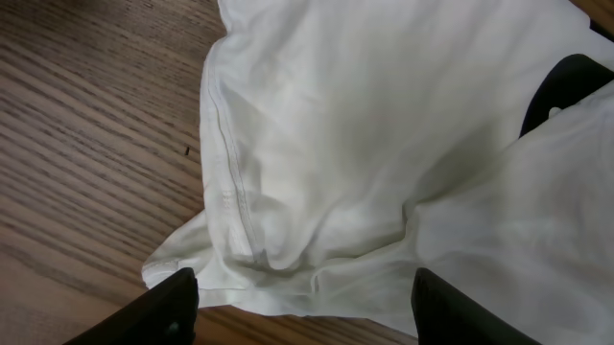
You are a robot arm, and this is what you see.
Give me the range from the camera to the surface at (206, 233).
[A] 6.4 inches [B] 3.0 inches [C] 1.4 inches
[A]
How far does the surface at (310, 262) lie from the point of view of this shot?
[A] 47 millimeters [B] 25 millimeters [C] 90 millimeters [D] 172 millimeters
[D]
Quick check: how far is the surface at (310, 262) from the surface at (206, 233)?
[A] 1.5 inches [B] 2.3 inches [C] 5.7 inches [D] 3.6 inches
[B]
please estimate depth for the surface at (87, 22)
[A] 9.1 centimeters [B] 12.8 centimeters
[B]
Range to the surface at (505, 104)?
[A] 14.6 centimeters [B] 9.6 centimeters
[A]
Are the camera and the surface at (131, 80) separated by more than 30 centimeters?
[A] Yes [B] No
[B]
